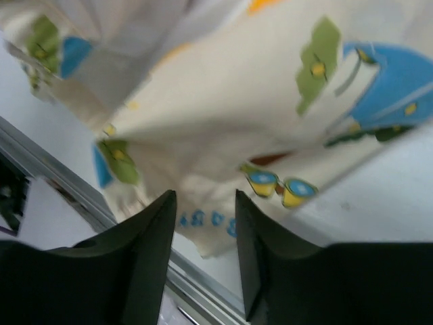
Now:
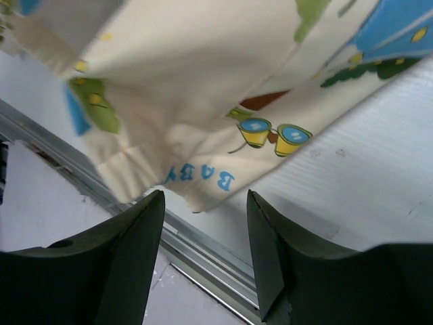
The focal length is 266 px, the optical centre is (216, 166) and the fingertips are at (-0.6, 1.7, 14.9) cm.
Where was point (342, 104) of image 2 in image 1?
[345, 163]
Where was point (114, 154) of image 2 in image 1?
[132, 203]
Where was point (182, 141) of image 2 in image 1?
[195, 190]
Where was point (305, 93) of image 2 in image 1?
[309, 153]
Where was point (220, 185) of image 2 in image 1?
[229, 232]
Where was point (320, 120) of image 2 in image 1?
[325, 177]
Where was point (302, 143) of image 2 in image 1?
[308, 196]
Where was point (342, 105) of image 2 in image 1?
[345, 164]
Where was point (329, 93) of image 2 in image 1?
[332, 153]
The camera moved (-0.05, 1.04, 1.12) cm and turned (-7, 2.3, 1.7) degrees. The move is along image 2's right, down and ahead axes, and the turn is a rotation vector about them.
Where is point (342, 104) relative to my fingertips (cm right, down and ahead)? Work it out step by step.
Match in image 1: (345, 163)
Lens distortion: small
Without the rotation = (345, 163) rotated by (7, -2.3, -1.7) degrees = (333, 127)
Disparity in y = 127 - 104 = 23 px
Pixels from centre = 127 - 166 = -39 px
Depth = (focal length · move down - pixels from centre · move ahead) / disparity = (266 · 1.04 - (-39) · 1.12) / 23 = (276.64 - (-43.68)) / 23 = 320.32 / 23 = 13.9 cm
Right of the camera = (x - centre x) · depth / focal length = (342 - 216) · 13.9 / 266 = 6.6 cm
Down from the camera = (y - centre y) · depth / focal length = (104 - 166) · 13.9 / 266 = -3.2 cm
From the fingertips = (right, down, depth) - fingertips = (6.6, -3.2, 13.9) - (-0.6, 1.7, 14.9) = (7.2, -4.9, -1.0) cm
Between the fingers? no
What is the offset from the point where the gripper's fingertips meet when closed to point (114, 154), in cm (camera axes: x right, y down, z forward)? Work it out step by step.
Match in image 1: (132, 203)
Lens distortion: small
Without the rotation = (132, 203) rotated by (7, -2.3, -1.7) degrees = (122, 173)
Disparity in y = 173 - 154 = 19 px
Pixels from centre = 173 - 166 = 7 px
Depth = (focal length · move down - pixels from centre · move ahead) / disparity = (266 · 1.04 - 7 · 1.12) / 19 = (276.64 - 7.84) / 19 = 268.8 / 19 = 14.1 cm
Right of the camera = (x - centre x) · depth / focal length = (114 - 216) · 14.1 / 266 = -5.4 cm
Down from the camera = (y - centre y) · depth / focal length = (154 - 166) · 14.1 / 266 = -0.6 cm
From the fingertips = (right, down, depth) - fingertips = (-5.4, -0.6, 14.1) - (-0.6, 1.7, 14.9) = (-4.8, -2.3, -0.8) cm
Between the fingers? no
